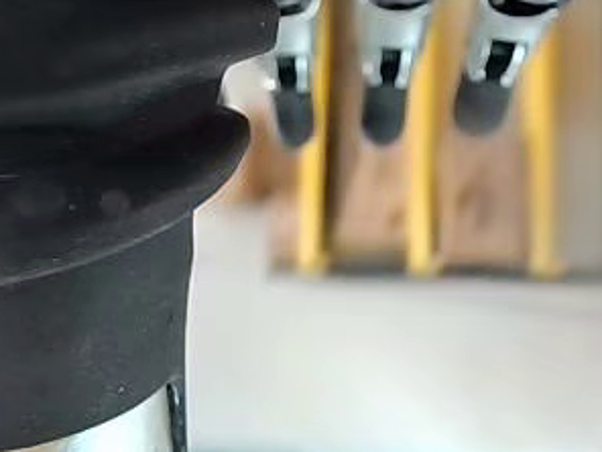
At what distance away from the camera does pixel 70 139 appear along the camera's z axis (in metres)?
0.06

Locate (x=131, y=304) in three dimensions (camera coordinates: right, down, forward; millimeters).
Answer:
(-22, 10, 80)

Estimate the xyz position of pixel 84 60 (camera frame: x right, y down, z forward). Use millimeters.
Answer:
(-19, -15, 54)

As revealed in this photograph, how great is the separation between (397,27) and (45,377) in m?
0.11

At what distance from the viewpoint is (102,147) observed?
65mm

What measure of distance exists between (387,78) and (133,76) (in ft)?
0.38

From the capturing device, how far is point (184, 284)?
8.9 cm

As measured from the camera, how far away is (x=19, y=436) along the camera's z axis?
0.270 feet

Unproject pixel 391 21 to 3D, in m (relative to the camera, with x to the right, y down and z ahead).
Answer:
(0.022, -0.049, 0.146)

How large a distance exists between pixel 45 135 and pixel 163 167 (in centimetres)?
1.3

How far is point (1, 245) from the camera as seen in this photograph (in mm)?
61

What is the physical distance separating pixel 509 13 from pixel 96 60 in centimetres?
10.2

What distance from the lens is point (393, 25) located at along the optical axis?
14.7cm

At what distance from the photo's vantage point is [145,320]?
8.3 centimetres

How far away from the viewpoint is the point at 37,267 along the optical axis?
63 millimetres

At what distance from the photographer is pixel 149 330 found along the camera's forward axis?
0.09m
